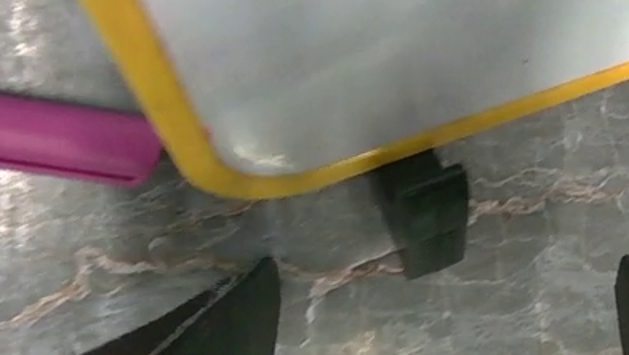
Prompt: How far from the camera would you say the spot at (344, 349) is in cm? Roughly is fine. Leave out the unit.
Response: 16

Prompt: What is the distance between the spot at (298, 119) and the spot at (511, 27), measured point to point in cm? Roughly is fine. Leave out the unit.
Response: 4

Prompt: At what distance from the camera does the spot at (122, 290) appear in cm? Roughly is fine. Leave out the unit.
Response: 15

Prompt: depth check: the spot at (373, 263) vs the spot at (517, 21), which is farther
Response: spot at (373, 263)

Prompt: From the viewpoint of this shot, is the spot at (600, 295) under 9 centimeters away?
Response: No

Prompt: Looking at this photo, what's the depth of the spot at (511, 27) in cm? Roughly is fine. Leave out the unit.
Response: 11

